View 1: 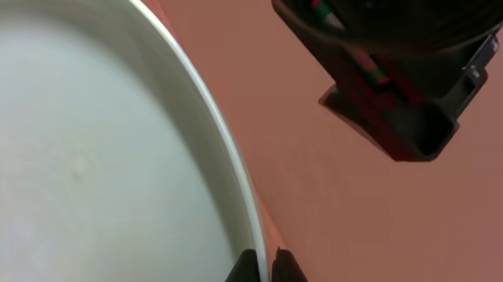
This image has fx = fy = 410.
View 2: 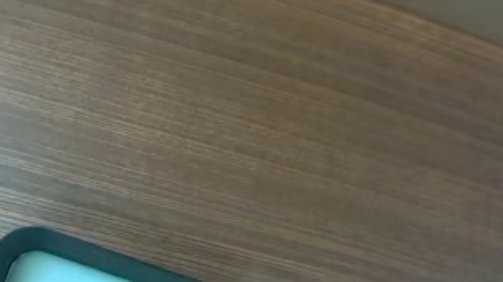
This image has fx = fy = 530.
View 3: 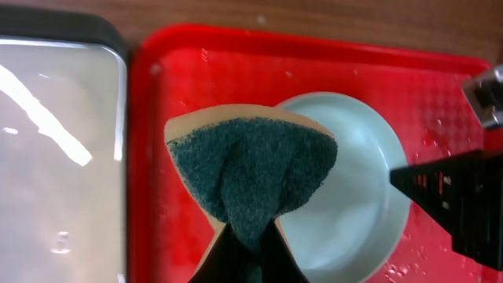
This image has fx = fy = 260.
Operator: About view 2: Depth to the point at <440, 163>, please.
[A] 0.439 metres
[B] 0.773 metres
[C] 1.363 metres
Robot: [A]
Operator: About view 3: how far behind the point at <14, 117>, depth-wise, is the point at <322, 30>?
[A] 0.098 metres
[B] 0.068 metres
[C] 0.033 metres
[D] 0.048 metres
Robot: [B]
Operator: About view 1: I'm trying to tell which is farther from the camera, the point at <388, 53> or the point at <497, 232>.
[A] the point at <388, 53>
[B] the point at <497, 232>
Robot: [B]
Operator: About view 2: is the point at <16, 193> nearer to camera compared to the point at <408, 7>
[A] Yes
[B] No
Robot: [A]
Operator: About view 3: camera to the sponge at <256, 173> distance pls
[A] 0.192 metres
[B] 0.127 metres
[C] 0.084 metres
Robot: [C]
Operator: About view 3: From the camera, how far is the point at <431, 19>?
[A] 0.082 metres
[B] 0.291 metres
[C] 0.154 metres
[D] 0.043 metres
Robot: [B]
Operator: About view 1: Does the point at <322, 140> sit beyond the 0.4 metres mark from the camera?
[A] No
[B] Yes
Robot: [B]
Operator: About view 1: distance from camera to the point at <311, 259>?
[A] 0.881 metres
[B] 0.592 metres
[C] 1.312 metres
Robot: [B]
